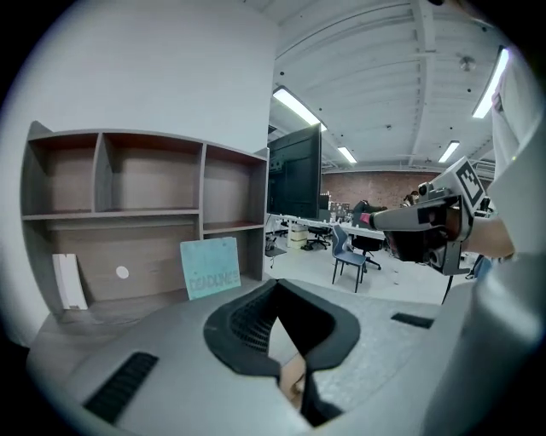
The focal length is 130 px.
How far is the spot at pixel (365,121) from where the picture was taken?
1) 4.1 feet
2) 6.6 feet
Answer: 2) 6.6 feet
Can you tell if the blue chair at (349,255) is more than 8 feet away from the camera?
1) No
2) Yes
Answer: 1) No
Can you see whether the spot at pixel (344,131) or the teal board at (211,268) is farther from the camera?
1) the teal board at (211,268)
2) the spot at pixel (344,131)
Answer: 2) the spot at pixel (344,131)
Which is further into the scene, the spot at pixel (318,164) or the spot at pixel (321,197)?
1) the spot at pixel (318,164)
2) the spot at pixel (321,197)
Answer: 2) the spot at pixel (321,197)
